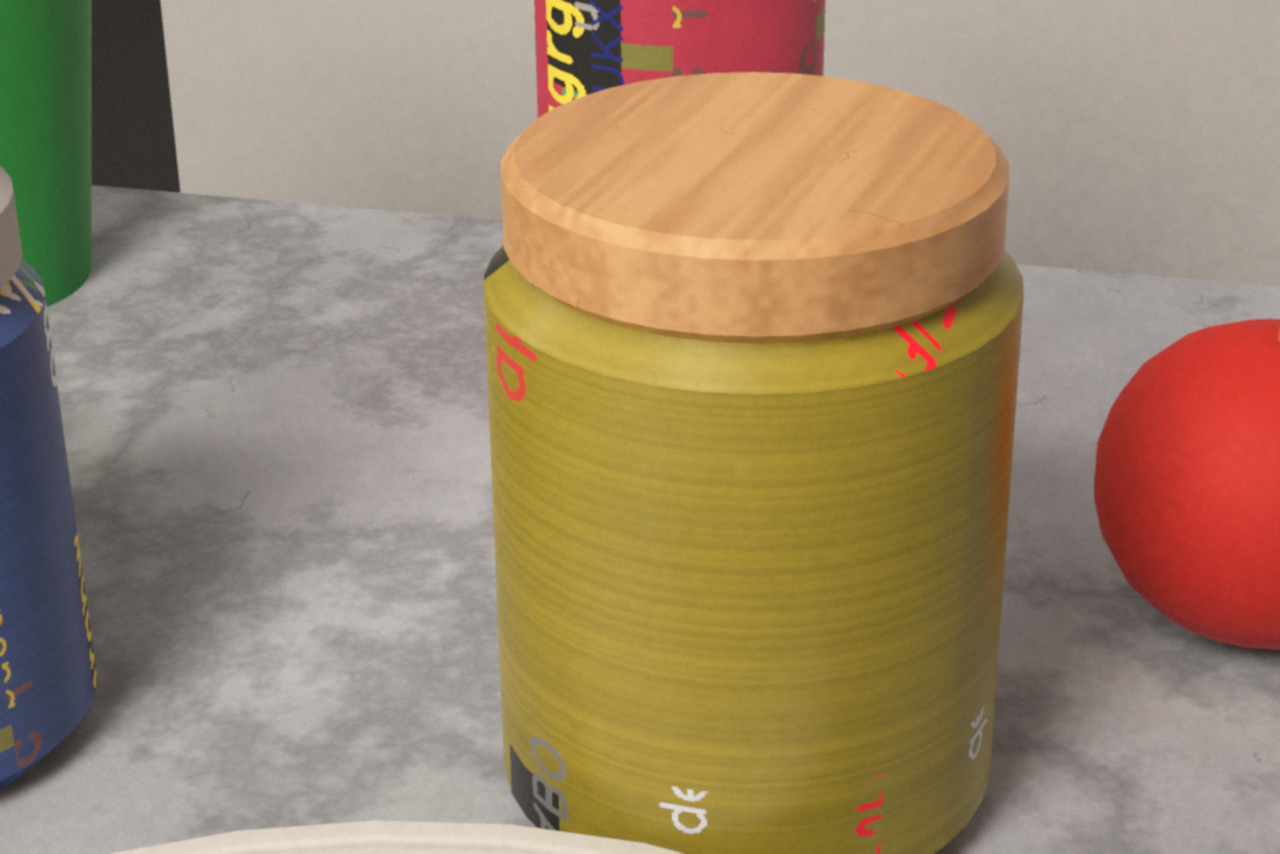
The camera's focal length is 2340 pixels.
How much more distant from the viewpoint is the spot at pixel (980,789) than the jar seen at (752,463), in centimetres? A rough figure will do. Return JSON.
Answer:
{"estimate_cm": 5}
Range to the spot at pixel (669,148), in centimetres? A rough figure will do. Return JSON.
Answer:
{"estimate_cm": 34}
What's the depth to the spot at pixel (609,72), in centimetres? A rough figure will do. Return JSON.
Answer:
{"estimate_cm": 51}
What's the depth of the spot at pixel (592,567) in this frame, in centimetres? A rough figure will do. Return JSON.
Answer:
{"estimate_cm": 33}
